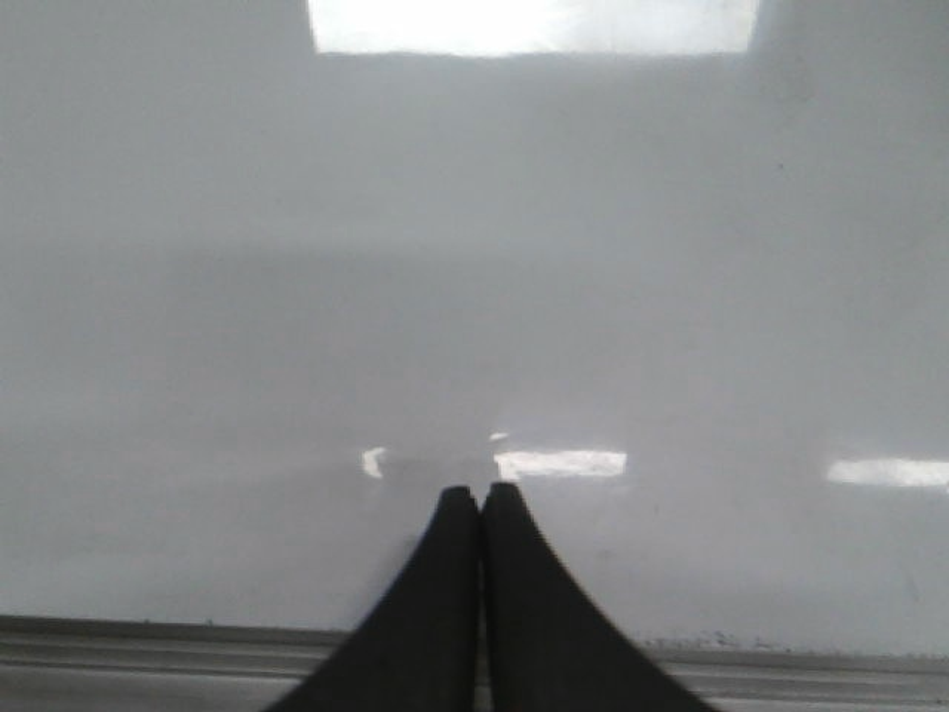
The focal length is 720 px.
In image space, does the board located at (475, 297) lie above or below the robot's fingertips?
above
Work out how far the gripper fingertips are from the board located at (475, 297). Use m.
approximately 0.051m
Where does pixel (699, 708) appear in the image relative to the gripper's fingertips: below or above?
below
